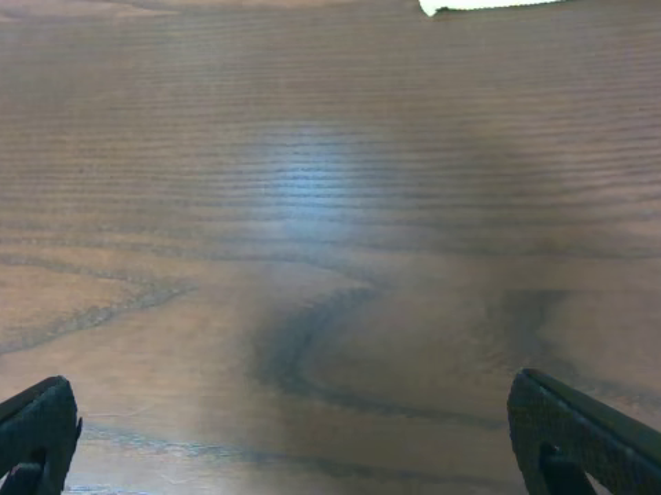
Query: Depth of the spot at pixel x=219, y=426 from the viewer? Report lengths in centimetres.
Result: 16.8 centimetres
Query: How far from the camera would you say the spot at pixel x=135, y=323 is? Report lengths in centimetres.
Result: 18.3 centimetres
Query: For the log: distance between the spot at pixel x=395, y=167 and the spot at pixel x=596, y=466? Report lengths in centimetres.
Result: 16.4 centimetres
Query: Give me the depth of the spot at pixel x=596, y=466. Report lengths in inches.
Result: 2.9 inches
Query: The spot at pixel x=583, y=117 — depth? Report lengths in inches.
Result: 9.2 inches
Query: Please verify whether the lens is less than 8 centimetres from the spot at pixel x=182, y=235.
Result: no
